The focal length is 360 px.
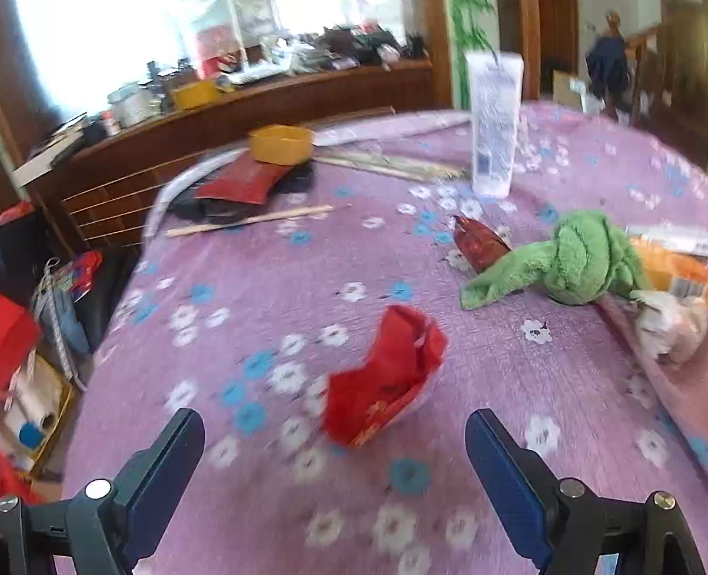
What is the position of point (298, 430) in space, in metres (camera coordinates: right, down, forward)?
(-0.033, 0.084, 0.201)

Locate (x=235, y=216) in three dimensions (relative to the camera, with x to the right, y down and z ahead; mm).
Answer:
(-124, -77, 365)

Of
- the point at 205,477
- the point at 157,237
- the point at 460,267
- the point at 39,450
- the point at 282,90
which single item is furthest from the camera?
the point at 282,90

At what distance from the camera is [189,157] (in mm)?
755

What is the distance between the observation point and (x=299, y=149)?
1.319 ft

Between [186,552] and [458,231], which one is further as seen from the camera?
[458,231]

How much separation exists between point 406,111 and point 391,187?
1.491ft

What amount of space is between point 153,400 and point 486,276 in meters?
0.257

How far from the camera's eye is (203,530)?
6.07 inches

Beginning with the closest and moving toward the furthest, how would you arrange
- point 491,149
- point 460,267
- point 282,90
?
point 460,267 < point 491,149 < point 282,90

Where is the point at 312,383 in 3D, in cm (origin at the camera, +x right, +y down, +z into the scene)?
(-2.7, 6.1, 22.5)

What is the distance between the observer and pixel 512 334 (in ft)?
0.767

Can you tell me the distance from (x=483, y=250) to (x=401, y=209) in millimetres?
143

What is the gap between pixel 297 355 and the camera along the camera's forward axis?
0.244 meters

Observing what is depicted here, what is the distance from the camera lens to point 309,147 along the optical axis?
0.415 meters

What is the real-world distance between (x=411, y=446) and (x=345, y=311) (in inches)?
4.59

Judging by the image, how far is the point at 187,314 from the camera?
0.287m

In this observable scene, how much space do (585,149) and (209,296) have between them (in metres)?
0.596

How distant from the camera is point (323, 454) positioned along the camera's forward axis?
18.8 centimetres

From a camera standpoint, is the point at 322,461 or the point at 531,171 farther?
the point at 531,171

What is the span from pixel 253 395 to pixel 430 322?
0.399 ft

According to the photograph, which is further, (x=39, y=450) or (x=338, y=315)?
(x=39, y=450)

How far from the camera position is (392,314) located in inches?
7.74
